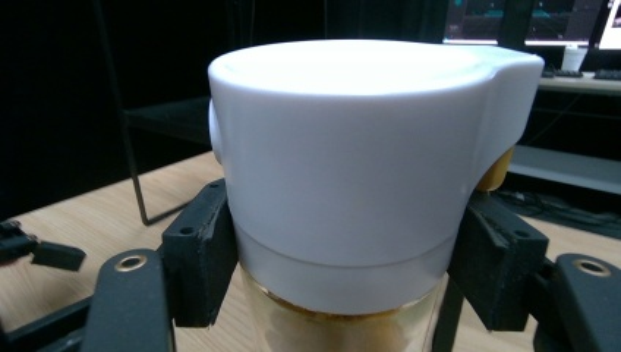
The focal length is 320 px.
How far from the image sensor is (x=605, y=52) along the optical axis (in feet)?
4.926

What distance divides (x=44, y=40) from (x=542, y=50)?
2.096 metres

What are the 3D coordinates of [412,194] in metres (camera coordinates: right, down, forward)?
(0.020, 0.004, 0.062)

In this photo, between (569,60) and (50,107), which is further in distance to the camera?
(569,60)

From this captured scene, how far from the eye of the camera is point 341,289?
0.230 ft

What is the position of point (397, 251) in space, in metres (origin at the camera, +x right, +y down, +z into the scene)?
(0.019, 0.016, 0.068)

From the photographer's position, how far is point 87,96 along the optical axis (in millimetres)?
973

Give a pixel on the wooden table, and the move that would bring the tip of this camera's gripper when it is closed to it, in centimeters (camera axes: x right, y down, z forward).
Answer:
(81,220), offset (-29.6, 5.0, 28.4)

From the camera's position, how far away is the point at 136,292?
0.193 ft

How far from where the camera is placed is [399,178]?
0.195ft

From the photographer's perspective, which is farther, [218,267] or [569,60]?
[569,60]

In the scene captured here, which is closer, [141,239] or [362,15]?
[141,239]

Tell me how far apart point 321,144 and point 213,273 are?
0.137 ft

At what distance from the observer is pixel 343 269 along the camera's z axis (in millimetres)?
68

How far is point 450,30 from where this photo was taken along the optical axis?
1.814m

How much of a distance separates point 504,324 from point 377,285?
3.2 cm

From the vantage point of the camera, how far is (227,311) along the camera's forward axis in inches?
10.61

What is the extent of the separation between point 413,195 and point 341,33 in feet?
5.575
